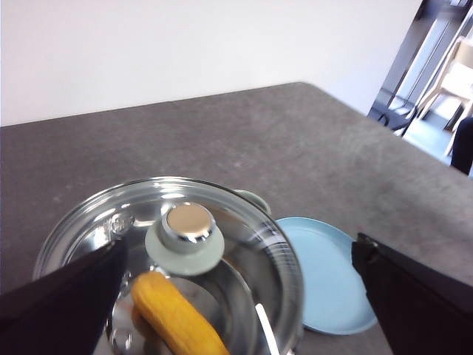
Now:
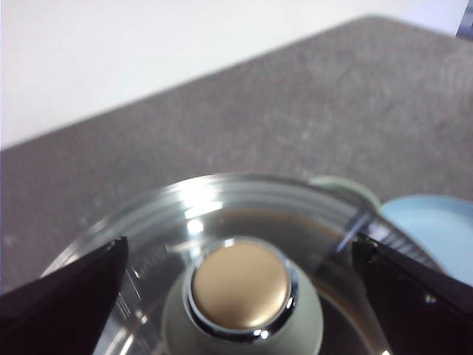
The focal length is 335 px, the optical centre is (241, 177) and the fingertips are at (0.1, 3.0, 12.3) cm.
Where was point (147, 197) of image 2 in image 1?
[135, 180]
